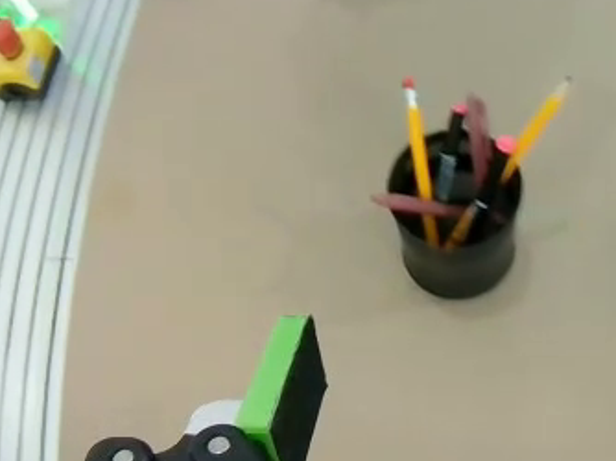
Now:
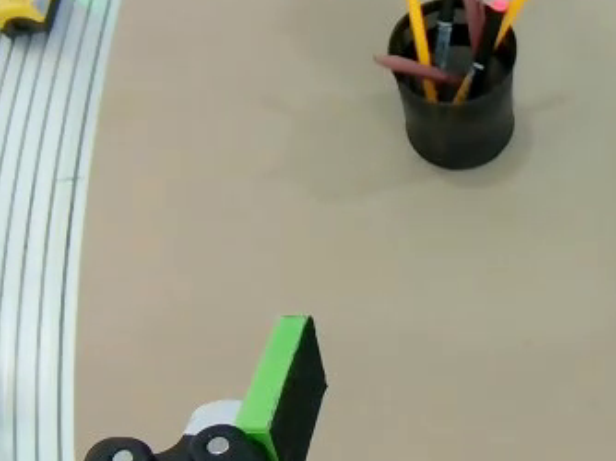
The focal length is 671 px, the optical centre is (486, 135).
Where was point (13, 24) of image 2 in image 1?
[7, 89]
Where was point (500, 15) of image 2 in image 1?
[506, 156]
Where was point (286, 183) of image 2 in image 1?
[279, 302]
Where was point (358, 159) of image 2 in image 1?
[354, 282]
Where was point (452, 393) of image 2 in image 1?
out of view
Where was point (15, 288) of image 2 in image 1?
[0, 365]
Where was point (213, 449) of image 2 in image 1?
on the gripper
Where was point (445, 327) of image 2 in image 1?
out of view
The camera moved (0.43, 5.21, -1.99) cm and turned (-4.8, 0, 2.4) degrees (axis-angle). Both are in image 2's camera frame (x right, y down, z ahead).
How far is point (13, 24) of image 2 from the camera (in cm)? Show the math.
In image 1: (7, 89)
Lens distortion: too large to triangulate
Depth ≈ 71.1 cm
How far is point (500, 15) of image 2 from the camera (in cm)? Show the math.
In image 1: (506, 156)
Lens distortion: small
Corrected for the turn = (506, 156) rotated by (4.8, 0, -2.4) degrees = (506, 99)
Disparity in y = 99 - 15 = 84 px
Pixels from centre = 99 - 135 = -36 px
Depth = (focal length * move down - pixels from centre * move ahead) / disparity = (671 * 5.21 - (-36) * (-1.99)) / 84 = (3495.91 - 71.64) / 84 = 3424.27 / 84 = 40.8 cm
